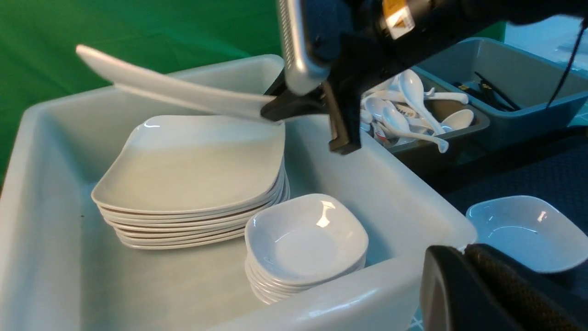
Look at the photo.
<question>How far away from the viewer does the white bin seen at <381, 193> sit? (in cm) Digits only. Write 'n/a' for anything that's not in the picture.</question>
<answer>46.7</answer>
<question>Give the pixel coordinates of a white plate. Write 'n/a' for anything that's not in the picture.</question>
<answer><184, 92></answer>
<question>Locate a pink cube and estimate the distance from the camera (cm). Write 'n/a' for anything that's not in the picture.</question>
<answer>n/a</answer>
<question>What's the straight distance from pixel <8, 26> over to pixel <574, 14>? (in cm) Digits only.</question>
<answer>69.1</answer>
